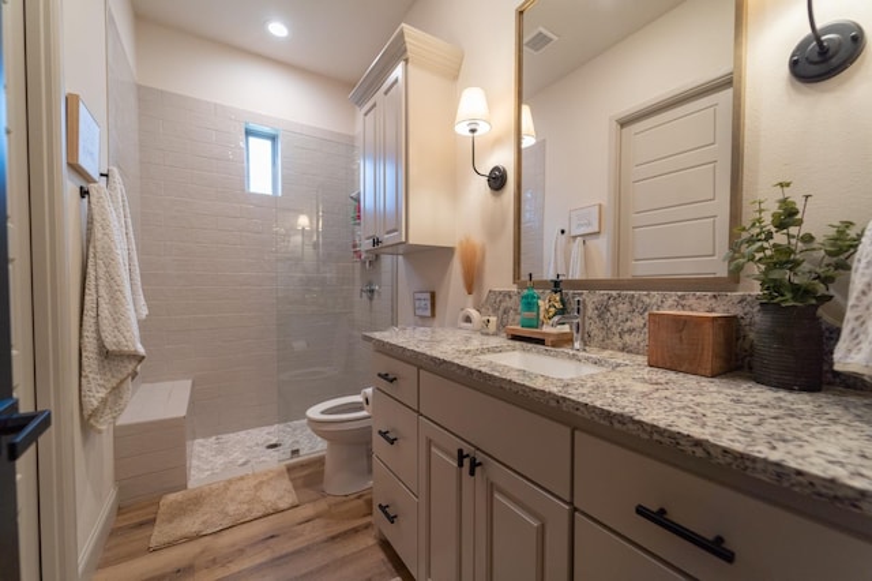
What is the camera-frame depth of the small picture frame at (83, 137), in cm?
126.0
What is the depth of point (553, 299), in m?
1.378
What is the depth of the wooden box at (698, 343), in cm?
88.4
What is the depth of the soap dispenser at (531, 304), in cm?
141.2
